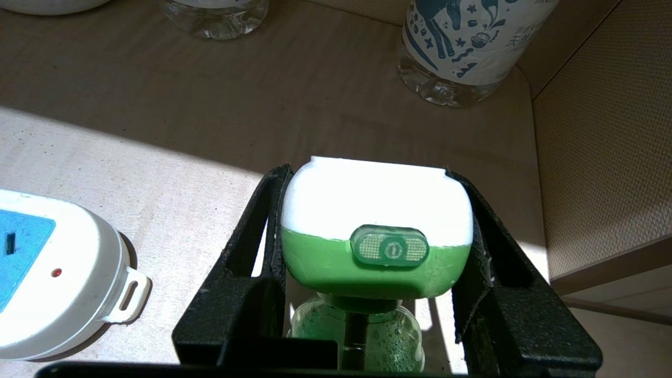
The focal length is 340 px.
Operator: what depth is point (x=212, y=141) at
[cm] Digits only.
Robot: 17.6
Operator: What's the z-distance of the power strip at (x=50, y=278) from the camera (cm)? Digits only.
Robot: 10.9
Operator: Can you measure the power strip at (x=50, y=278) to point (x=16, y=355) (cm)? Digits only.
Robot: 2.5
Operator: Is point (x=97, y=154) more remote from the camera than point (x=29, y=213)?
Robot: Yes
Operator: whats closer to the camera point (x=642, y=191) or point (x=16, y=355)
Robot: point (x=16, y=355)
